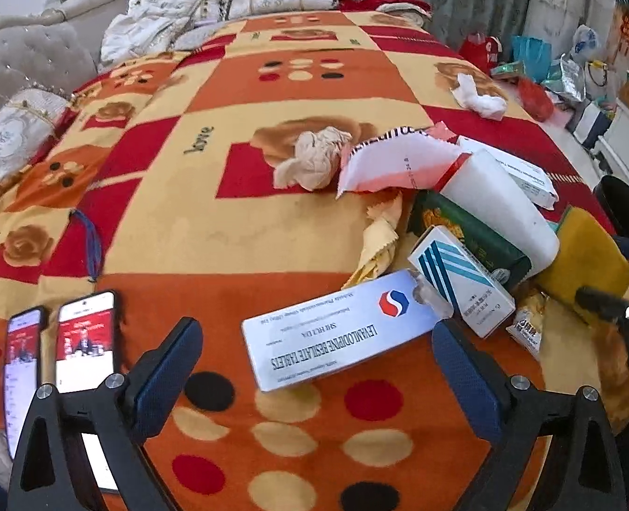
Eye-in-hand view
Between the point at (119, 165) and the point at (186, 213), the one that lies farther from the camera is the point at (119, 165).
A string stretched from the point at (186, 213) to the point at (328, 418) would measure 20.4 cm.
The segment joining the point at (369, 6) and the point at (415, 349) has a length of 163.3 cm.
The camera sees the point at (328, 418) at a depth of 14.7 cm.
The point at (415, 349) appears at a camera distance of 16.7 cm.
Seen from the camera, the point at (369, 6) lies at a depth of 105.9 cm.
